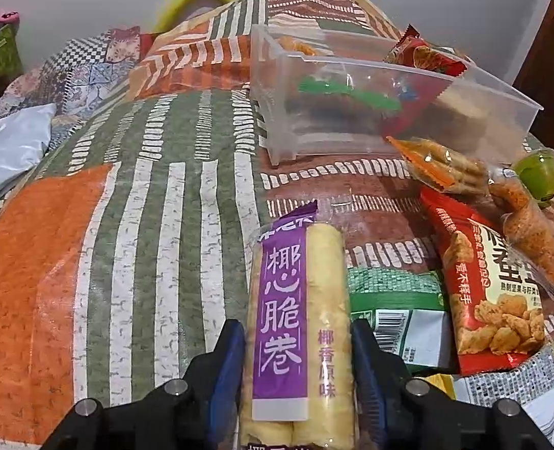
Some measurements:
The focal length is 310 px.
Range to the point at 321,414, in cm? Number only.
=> 7.6
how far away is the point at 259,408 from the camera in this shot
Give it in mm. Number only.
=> 83
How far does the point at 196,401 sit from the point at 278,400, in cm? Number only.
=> 2.6
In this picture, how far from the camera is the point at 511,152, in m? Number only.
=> 0.242
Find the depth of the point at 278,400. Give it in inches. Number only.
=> 3.2
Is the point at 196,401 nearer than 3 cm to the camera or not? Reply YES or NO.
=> NO
